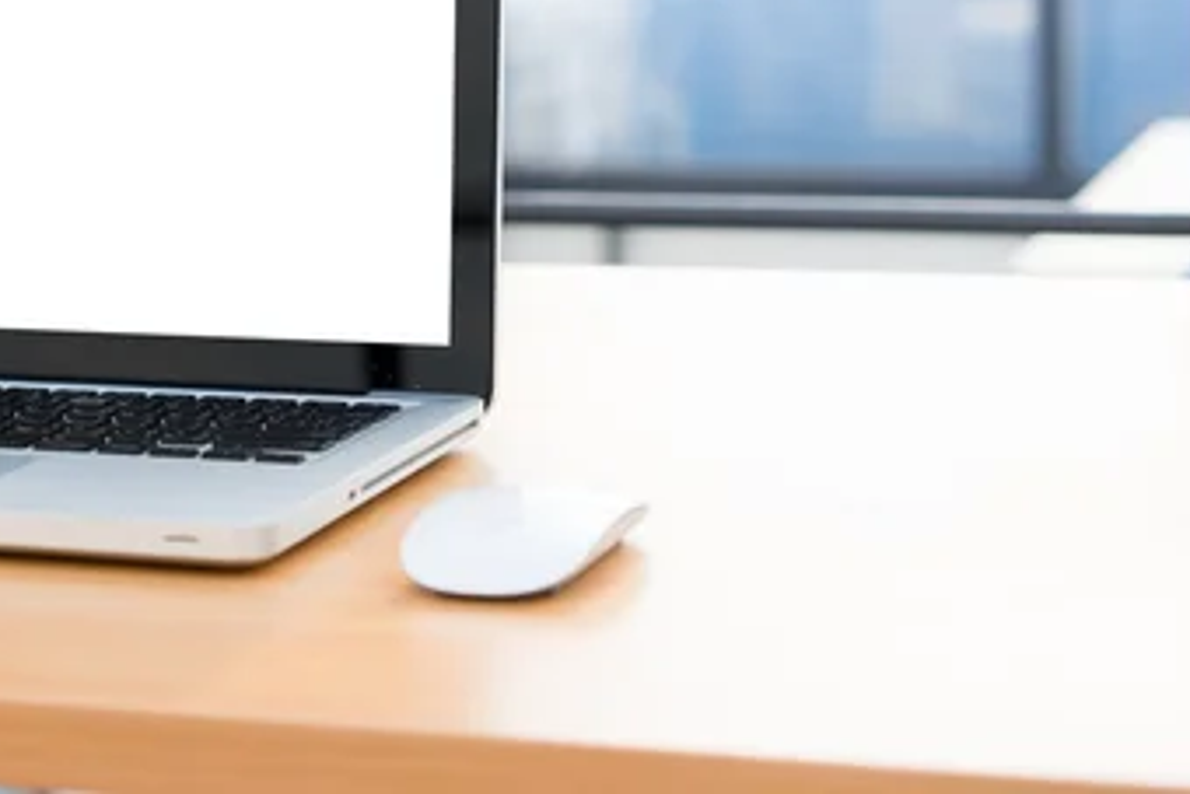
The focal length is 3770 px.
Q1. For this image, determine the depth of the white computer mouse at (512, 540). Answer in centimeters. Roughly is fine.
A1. 125 cm

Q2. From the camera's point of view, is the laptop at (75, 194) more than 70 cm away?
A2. Yep

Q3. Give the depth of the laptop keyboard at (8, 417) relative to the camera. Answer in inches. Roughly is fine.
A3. 56 in

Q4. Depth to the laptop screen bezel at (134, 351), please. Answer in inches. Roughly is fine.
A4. 58 in

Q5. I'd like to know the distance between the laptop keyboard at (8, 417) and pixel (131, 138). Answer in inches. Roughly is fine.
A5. 6 in

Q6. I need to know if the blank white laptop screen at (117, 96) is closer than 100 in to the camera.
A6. Yep

